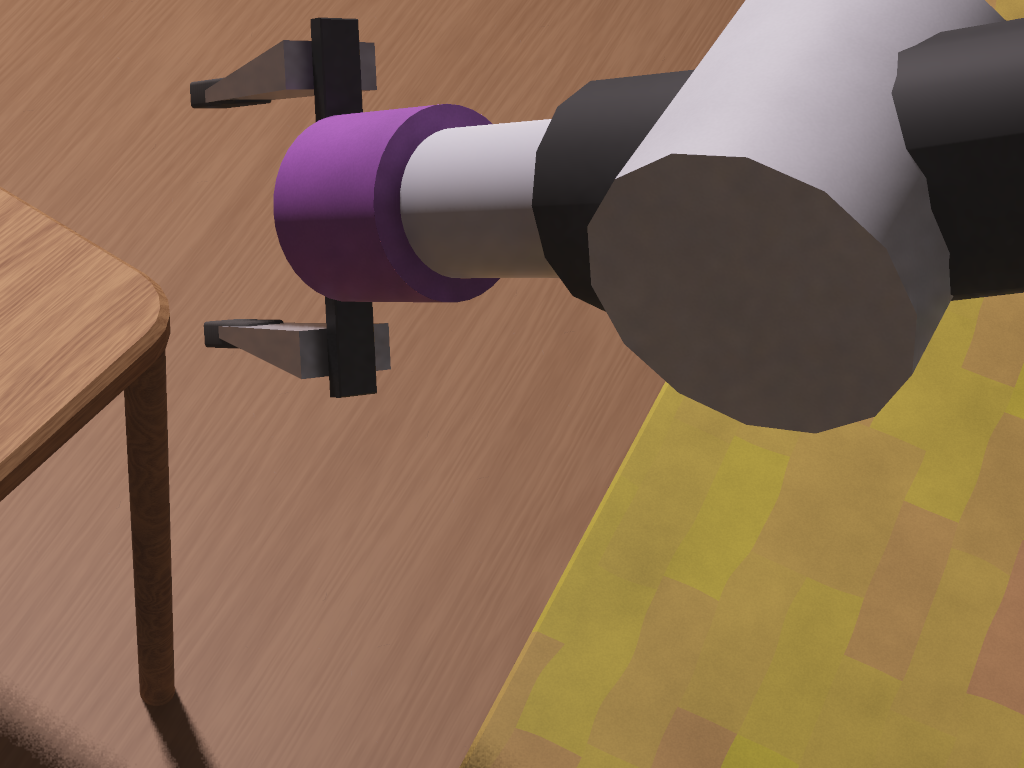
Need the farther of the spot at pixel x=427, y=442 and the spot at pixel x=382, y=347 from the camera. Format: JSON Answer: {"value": "spot at pixel x=427, y=442"}
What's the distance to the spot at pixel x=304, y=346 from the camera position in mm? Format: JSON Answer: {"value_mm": 643}
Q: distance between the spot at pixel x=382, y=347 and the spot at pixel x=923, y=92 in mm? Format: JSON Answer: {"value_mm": 248}
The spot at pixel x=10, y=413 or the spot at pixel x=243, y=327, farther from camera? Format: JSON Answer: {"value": "spot at pixel x=10, y=413"}
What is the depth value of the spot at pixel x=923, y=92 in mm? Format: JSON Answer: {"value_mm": 464}
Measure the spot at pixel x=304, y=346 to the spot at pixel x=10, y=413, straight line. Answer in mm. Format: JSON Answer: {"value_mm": 625}
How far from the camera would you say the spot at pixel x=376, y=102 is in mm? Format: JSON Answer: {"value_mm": 2113}
